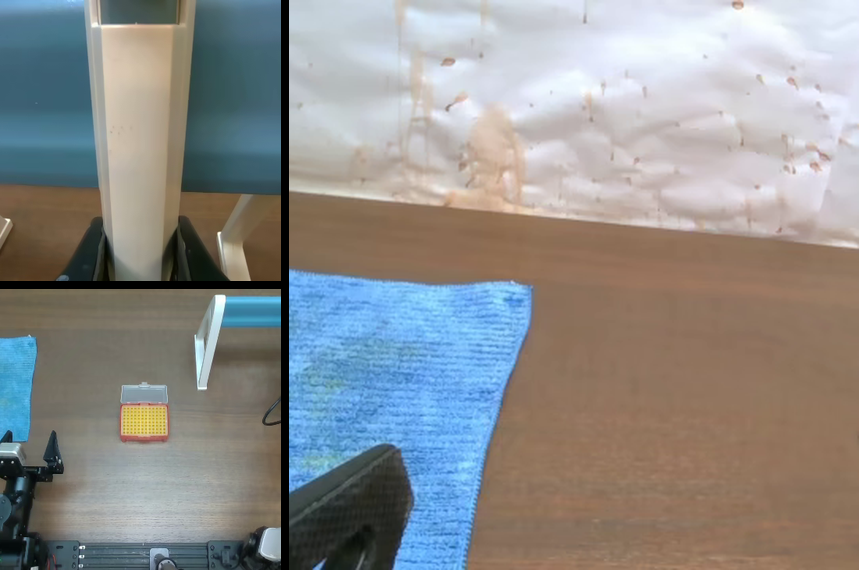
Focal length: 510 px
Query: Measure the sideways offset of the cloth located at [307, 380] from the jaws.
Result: Left: 230 millimetres.
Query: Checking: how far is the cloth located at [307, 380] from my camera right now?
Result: 328 millimetres.
